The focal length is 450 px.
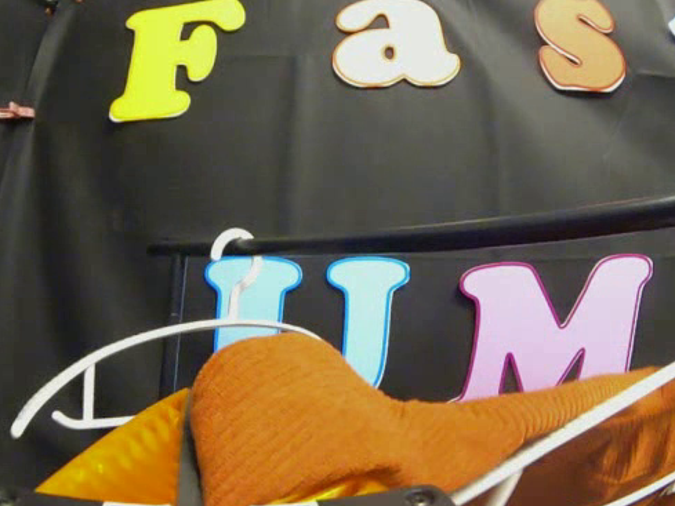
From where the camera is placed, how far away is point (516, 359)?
2.043 feet

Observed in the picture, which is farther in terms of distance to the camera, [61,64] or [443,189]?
[61,64]

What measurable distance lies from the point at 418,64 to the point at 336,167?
0.272 m

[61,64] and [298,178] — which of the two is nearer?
[298,178]

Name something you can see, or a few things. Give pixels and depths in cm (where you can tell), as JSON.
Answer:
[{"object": "orange ribbed sweater", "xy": [296, 418]}, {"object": "white hanger", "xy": [641, 452]}, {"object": "black rail", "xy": [503, 229], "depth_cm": 22.9}]

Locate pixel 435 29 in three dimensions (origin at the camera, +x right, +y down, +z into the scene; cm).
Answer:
(21.6, -46.0, 73.2)

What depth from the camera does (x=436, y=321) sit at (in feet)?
2.152

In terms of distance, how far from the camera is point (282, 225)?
732 millimetres

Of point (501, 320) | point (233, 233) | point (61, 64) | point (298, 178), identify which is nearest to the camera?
point (233, 233)

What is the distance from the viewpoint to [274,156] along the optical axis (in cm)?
75.3

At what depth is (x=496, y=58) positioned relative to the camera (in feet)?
2.321

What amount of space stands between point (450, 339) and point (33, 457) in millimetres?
817

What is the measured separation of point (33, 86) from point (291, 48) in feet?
2.296

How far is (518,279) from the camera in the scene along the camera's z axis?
0.633 meters

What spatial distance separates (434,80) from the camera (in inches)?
28.67

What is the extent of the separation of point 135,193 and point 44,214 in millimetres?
235

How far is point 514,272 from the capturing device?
636 millimetres

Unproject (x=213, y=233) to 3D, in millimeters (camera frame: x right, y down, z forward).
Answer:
(-214, -36, 744)
